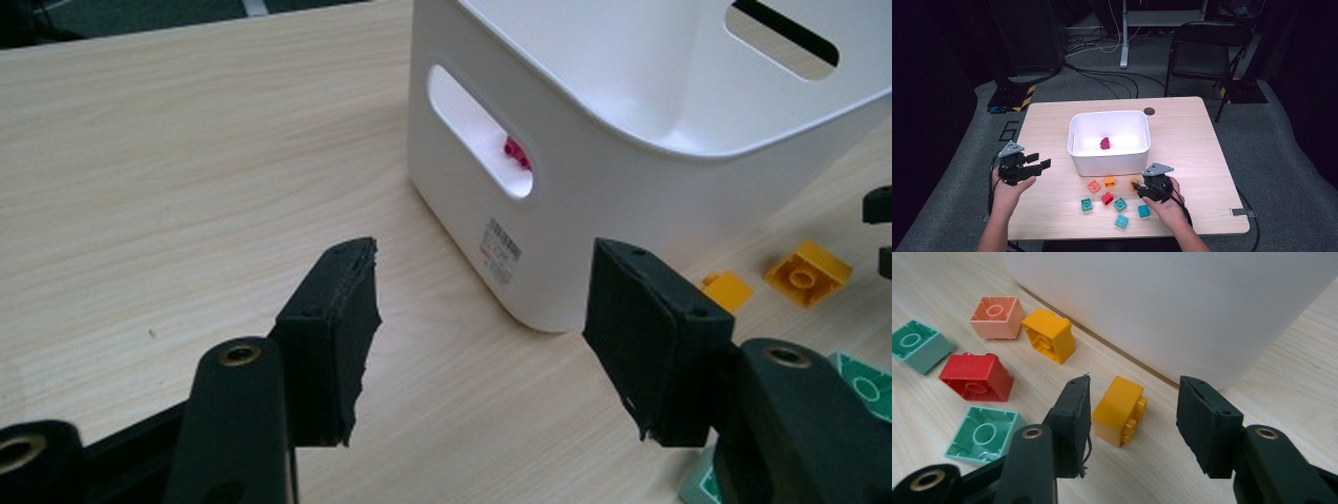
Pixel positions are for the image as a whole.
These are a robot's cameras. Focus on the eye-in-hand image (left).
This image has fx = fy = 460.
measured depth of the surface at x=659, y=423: 0.08 meters
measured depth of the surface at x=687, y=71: 0.37 meters
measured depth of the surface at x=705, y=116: 0.37 meters
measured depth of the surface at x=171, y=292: 0.25 meters
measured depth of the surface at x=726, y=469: 0.07 meters
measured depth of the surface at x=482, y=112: 0.33 meters
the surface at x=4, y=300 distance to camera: 0.23 meters
